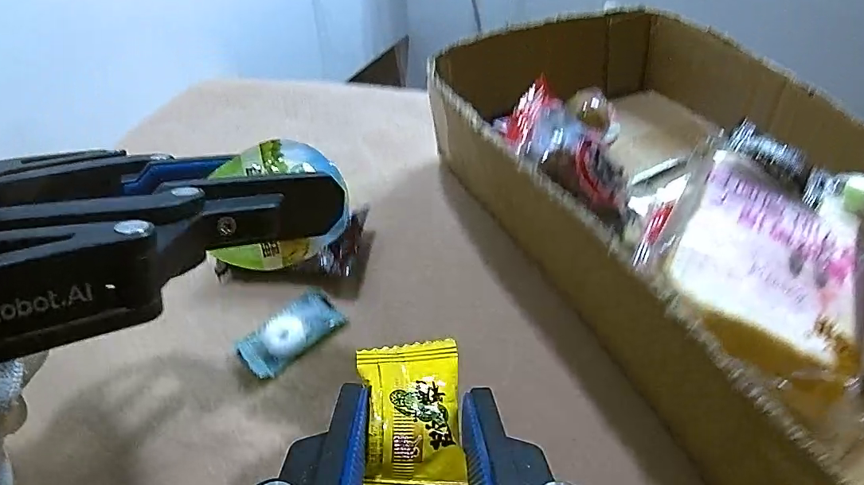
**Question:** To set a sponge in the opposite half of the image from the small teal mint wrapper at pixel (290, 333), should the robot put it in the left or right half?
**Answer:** right

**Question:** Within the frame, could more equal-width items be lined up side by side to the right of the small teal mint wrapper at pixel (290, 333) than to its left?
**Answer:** yes

